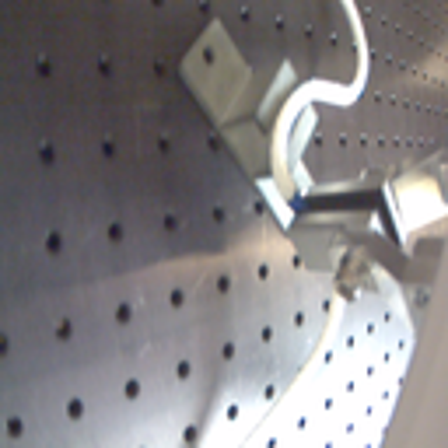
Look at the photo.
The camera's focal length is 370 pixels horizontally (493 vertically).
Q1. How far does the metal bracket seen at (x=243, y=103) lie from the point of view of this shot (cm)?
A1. 15.4 cm

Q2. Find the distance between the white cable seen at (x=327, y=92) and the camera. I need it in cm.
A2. 15.7 cm

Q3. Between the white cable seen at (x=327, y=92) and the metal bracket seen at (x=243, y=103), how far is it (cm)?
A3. 3.9 cm

